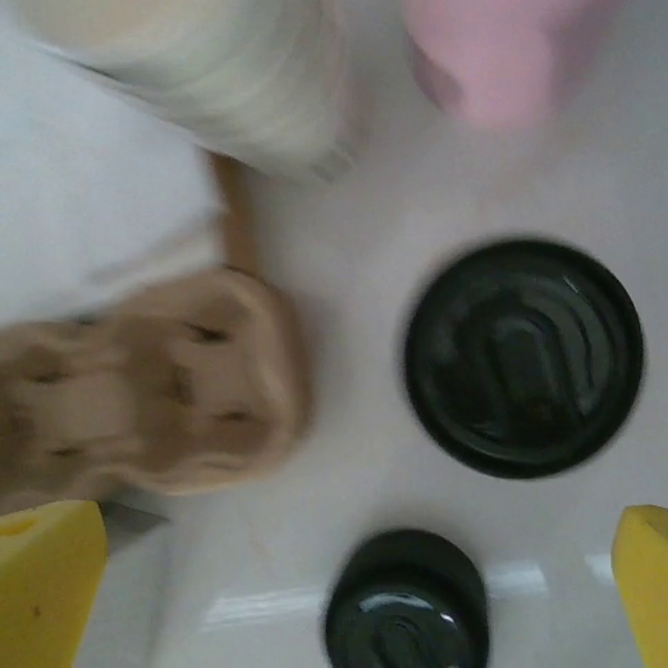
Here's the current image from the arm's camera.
### In a camera frame with z pointing forward, is the z-offset from the tan-brown pulp cup carrier to the black round lid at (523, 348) positive or negative?
Negative

### When painting this scene from back to front, would the black round lid be painted before the tan-brown pulp cup carrier?
No

### If the tan-brown pulp cup carrier were pushed toward the left edge of the photo, would it get horizontally farther from the black round lid?
Yes

### To move the black round lid toward the middle of the image, do I slide it left or right?
Left

